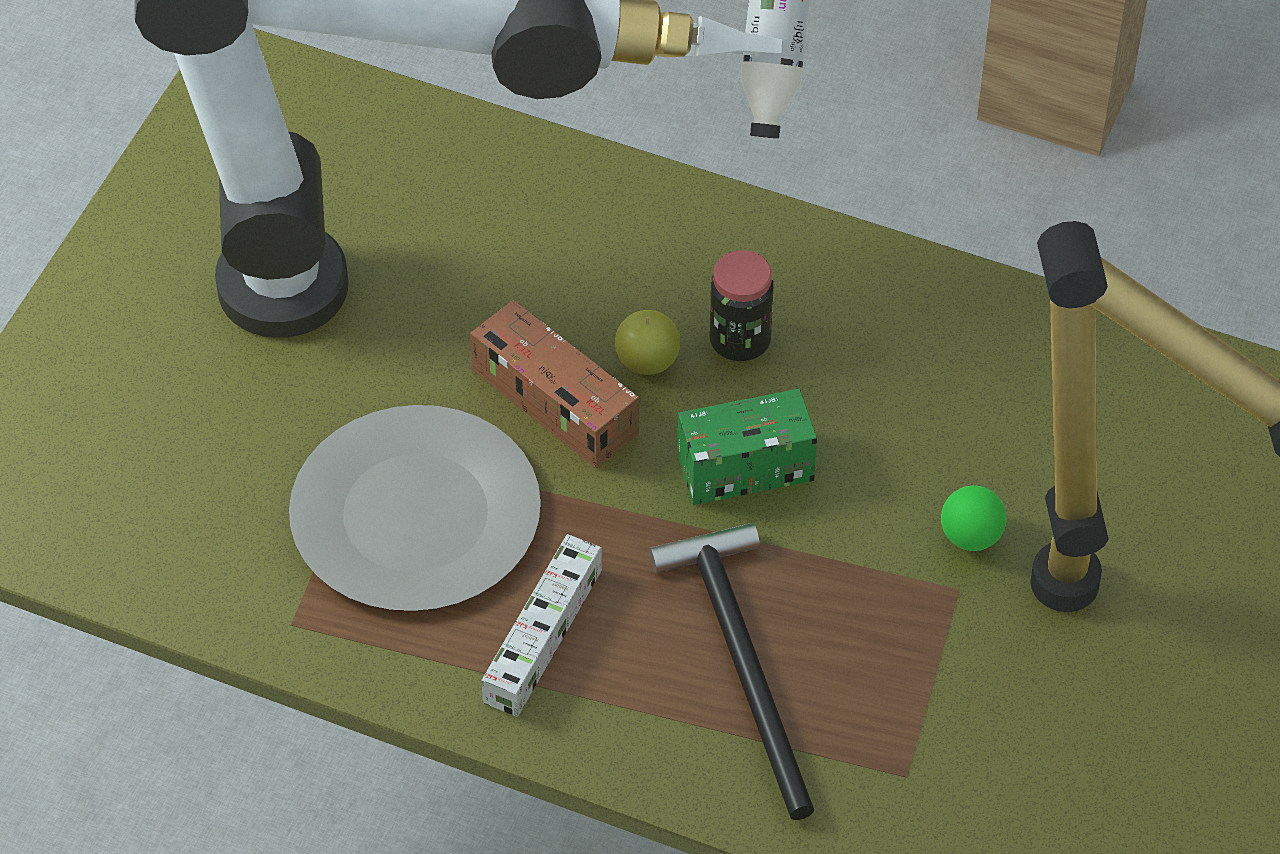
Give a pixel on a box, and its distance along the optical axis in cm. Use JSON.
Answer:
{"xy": [541, 625], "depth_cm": 328.9}

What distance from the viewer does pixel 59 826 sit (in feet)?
13.711

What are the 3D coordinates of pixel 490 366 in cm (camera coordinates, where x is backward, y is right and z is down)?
(-349.6, -15.8, -6.4)

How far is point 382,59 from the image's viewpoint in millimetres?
4959

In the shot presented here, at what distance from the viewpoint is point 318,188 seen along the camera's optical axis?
348.2 cm

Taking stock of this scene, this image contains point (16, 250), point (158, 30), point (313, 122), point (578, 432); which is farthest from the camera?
point (16, 250)

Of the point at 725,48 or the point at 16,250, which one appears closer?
the point at 725,48

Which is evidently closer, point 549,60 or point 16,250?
point 549,60

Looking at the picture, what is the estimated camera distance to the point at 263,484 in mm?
3447

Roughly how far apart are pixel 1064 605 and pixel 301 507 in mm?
786

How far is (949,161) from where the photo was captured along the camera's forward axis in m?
4.836

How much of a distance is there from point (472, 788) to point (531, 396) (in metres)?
0.898

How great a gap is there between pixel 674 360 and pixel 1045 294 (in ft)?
1.373

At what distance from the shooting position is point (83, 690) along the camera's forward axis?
4299mm

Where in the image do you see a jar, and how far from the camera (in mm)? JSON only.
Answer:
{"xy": [741, 305], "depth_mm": 3461}

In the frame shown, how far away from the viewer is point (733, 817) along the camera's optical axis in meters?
3.210

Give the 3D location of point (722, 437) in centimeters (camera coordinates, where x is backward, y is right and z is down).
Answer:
(-338.7, 8.4, 1.1)

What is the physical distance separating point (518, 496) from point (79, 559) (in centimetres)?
45.4

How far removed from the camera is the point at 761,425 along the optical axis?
3396mm
